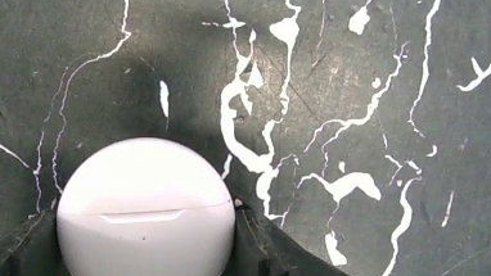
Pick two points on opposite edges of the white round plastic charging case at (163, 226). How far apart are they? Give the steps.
True size ≈ 4.7 cm
Endpoints: (58, 226), (233, 226)
Size in the image = 233 - 58 = 175 px
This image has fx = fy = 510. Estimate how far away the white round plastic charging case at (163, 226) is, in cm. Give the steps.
Distance = focal length × true size / size in the image = 510 × 4.7 / 175 = 13.7 cm
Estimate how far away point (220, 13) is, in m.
0.143
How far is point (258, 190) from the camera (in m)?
0.151
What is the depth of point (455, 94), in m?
0.146
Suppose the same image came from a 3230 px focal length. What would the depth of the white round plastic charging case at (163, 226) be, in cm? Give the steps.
Distance = focal length × true size / size in the image = 3230 × 4.7 / 175 = 86.7 cm
